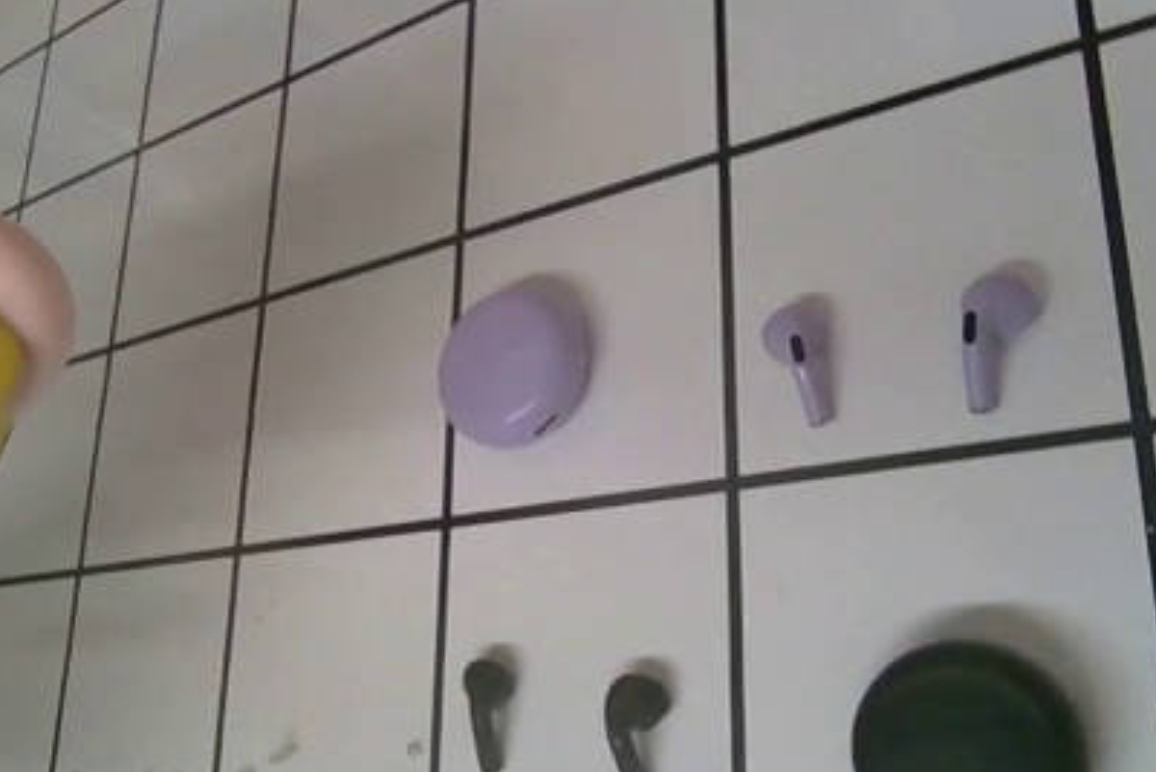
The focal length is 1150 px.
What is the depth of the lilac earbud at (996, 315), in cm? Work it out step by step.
True span ≈ 2.8 cm
Edge pixels: (965, 383), (1015, 275)
Apparent span = √((1015 − 965)² + (383 − 275)²) = 119 px
Distance from the camera = focal length × true span / apparent span = 1150 × 2.8 / 119 = 27.1 cm
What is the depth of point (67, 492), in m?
0.498
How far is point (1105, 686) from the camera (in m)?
0.243
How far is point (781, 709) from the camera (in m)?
0.284
